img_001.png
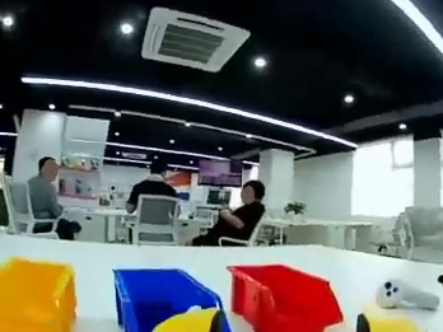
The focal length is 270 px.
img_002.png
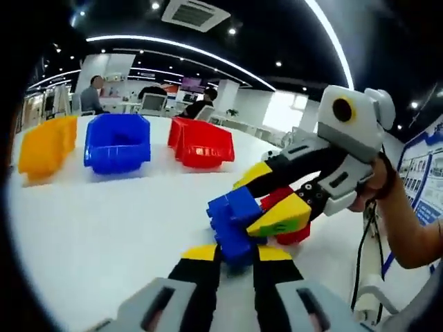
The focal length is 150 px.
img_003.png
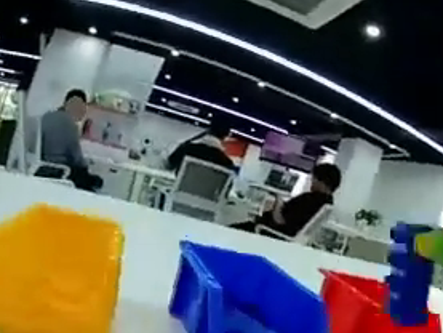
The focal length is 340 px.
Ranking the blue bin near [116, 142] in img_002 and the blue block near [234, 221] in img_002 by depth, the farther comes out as the blue bin.
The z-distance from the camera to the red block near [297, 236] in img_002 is 0.16 metres.
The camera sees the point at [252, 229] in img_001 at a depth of 2.48 metres.
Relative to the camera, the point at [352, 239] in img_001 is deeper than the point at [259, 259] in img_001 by 3.10 metres.
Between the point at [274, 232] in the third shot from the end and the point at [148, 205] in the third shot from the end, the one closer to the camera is the point at [148, 205] in the third shot from the end.
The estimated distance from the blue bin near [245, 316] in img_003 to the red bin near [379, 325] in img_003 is 0.16 metres.
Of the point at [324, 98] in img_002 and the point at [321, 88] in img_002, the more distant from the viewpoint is the point at [321, 88] in img_002.
